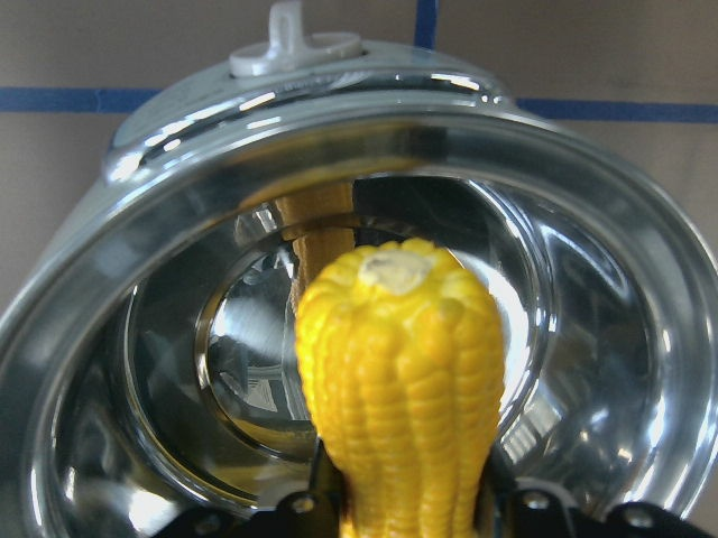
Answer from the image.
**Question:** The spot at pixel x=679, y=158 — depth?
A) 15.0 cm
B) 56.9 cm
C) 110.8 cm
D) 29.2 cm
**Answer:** D

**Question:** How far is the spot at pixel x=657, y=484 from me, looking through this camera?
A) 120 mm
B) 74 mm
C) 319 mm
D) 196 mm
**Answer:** D

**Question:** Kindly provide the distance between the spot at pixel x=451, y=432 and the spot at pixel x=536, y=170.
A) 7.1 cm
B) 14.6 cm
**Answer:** A

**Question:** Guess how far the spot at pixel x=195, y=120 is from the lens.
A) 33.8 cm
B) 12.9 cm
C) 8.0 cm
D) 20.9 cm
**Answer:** B

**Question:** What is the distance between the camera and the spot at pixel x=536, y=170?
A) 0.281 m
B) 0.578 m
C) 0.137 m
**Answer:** C

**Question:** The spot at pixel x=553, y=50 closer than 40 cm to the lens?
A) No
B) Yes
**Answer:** B

